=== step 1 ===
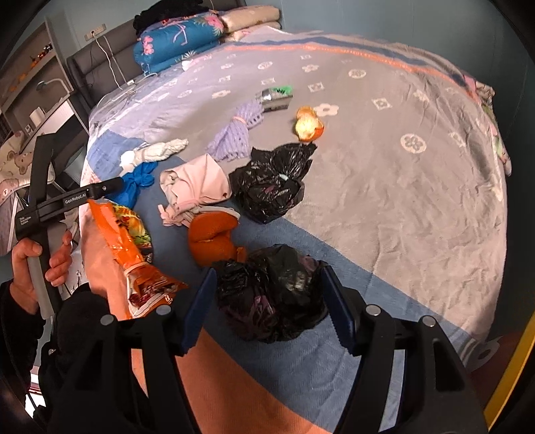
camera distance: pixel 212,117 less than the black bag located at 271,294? Nope.
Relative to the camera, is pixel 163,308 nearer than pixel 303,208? Yep.
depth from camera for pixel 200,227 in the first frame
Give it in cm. About 17.5 cm.
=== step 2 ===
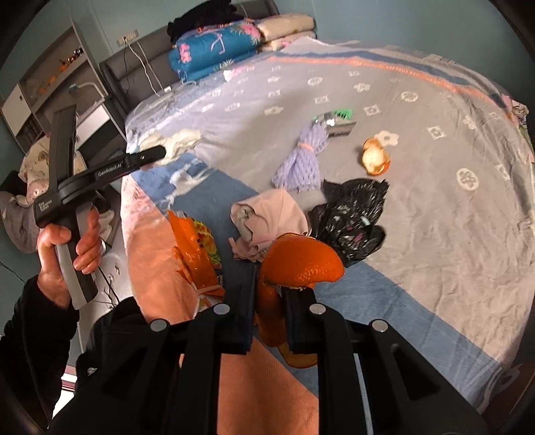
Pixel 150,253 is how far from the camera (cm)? About 25.9 cm.
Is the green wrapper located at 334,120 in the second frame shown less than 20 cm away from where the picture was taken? Nope.
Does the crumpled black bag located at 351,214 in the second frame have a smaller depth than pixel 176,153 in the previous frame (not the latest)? Yep.
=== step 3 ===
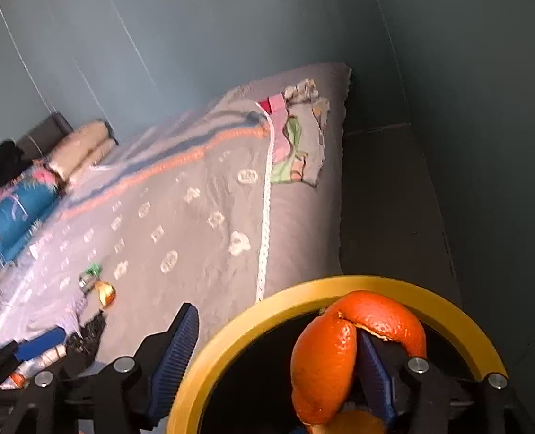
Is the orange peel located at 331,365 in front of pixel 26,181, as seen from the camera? Yep.
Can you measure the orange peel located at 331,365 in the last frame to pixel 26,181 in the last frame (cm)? About 197.6 cm.
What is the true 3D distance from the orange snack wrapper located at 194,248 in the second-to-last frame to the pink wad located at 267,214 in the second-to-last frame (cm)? About 8.1 cm.
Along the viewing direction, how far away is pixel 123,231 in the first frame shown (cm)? About 15.8 cm.
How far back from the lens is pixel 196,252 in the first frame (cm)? About 16.8 cm.
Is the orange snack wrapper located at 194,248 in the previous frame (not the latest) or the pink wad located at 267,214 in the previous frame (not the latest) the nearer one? The orange snack wrapper.
